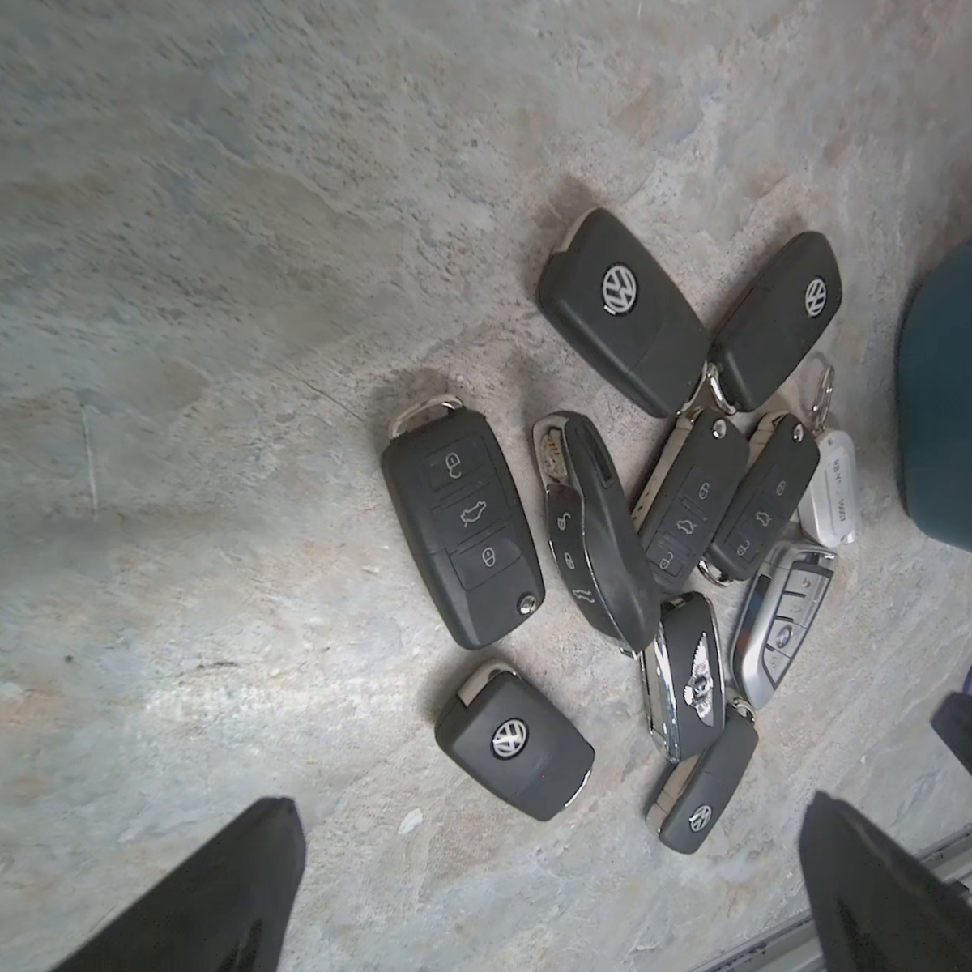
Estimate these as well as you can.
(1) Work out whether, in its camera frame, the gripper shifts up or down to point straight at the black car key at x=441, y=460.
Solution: Looks like up.
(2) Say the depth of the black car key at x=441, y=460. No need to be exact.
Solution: Somewhere near 14 cm.
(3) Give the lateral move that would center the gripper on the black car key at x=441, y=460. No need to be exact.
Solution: It's 3 cm left.
